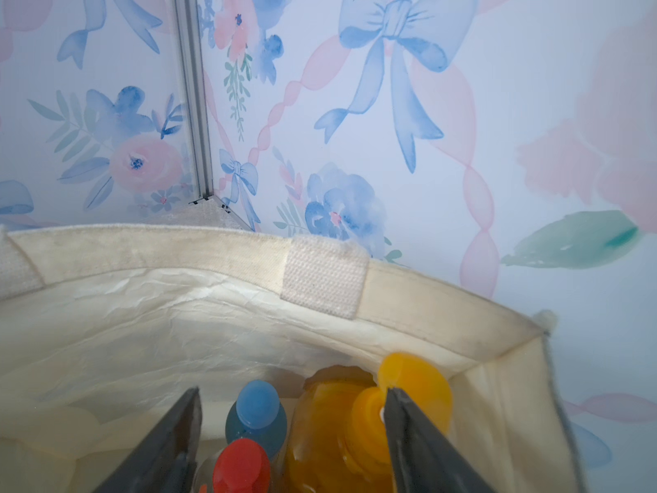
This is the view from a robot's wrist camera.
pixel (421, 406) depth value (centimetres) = 12.1
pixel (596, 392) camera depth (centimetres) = 29.0
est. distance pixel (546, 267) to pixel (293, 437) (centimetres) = 26.9
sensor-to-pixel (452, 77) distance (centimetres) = 27.8
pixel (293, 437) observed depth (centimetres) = 18.1
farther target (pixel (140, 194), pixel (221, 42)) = pixel (140, 194)
